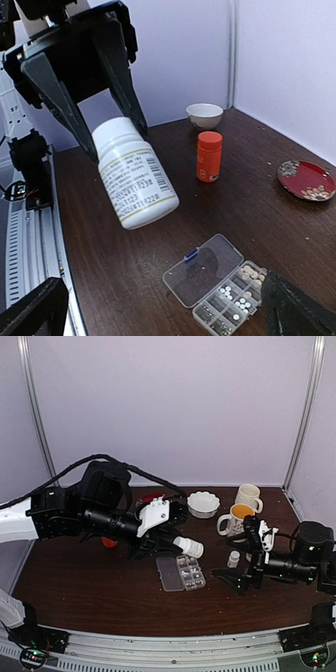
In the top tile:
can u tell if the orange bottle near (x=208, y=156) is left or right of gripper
Right
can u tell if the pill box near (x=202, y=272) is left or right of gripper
Right
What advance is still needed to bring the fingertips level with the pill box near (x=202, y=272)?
Approx. 194 millimetres
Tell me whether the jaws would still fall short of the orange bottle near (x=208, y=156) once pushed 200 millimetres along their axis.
Yes
